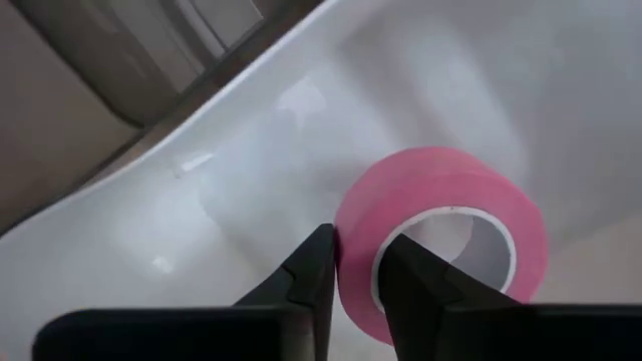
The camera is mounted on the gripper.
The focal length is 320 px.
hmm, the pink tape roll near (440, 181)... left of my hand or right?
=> Right
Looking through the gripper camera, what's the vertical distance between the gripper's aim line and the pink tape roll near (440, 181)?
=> Up 0.026 m
